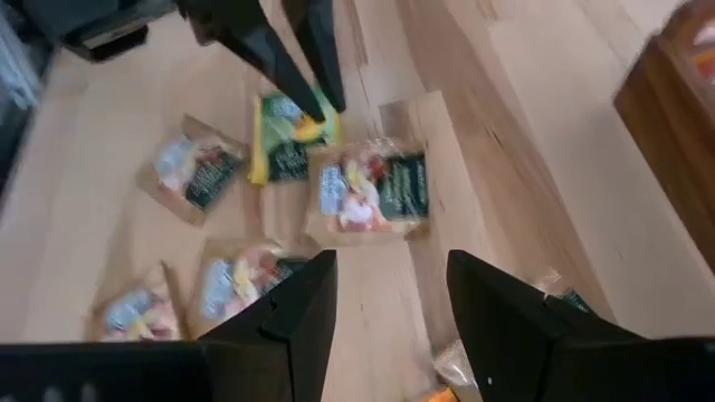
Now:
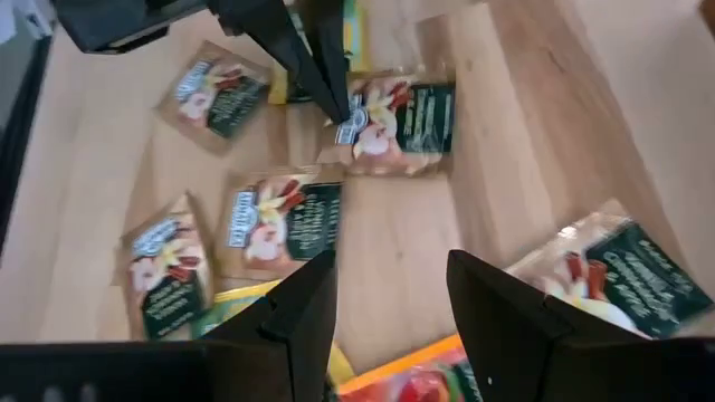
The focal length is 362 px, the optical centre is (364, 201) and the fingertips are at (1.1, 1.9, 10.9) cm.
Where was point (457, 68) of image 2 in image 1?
[423, 145]
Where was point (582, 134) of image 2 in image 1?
[525, 209]
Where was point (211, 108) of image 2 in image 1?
[190, 180]
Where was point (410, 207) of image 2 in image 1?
[380, 276]
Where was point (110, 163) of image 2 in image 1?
[85, 232]
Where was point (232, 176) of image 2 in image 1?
[210, 247]
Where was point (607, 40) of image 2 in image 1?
[542, 126]
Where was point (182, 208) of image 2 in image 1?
[157, 278]
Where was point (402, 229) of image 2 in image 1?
[369, 298]
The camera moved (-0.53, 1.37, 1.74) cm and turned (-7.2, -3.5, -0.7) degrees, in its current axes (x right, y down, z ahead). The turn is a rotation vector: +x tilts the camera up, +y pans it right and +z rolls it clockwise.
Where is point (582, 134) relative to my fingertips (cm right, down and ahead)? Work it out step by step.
Match in image 1: (525, 209)
Lens distortion: small
Corrected for the turn = (525, 209) rotated by (7.2, 3.5, 0.7) degrees = (553, 165)
Disparity in y = 165 − 134 = 31 px
Pixels from centre = 165 − 201 = -36 px
Depth = (focal length × move down − pixels from centre × move ahead) / disparity = (362 × 1.37 − (-36) × 1.74) / 31 = (495.94 − (-62.64)) / 31 = 558.58 / 31 = 18.0 cm
Right of the camera ≈ 11.0 cm
Down from the camera ≈ -3.3 cm
From the fingertips = (right, down, depth) − fingertips = (11.0, -3.3, 18.0) − (1.1, 1.9, 10.9) = (9.9, -5.2, 7.1) cm
If I closed now, would that point be between the fingertips? no
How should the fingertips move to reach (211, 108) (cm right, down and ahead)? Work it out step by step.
Match in image 1: (190, 180)
Lens distortion: small
Corrected for the turn = (190, 180) rotated by (7.2, 3.5, 0.7) degrees = (215, 133)
Disparity in y = 133 − 108 = 25 px
Pixels from centre = 133 − 201 = -68 px
Depth = (focal length × move down − pixels from centre × move ahead) / disparity = (362 × 1.37 − (-68) × 1.74) / 25 = (495.94 − (-118.32)) / 25 = 614.26 / 25 = 24.6 cm
Right of the camera = (x − centre x) × depth / focal length = (211 − 364) × 24.6 / 362 = -10.4 cm
Down from the camera = (y − centre y) × depth / focal length = (108 − 201) × 24.6 / 362 = -6.3 cm
From the fingertips = (right, down, depth) − fingertips = (-10.4, -6.3, 24.6) − (1.1, 1.9, 10.9) = (-11.5, -8.2, 13.7) cm
If I closed now, would that point be between the fingertips? no
